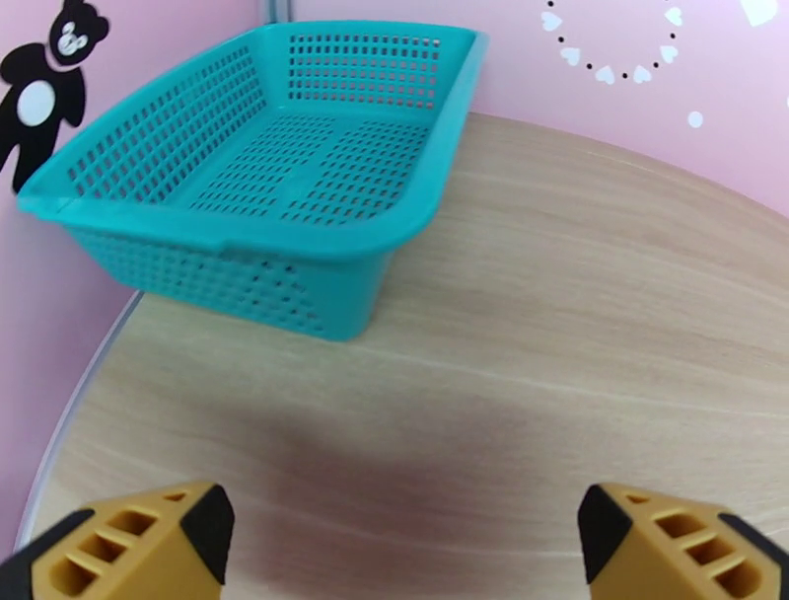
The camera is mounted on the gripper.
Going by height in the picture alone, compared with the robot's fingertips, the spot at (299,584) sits lower.
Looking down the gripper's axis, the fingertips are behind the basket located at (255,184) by 274 millimeters.
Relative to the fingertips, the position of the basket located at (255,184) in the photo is higher.
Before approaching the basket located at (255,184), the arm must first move 121 millimeters left and 29 millimeters up.
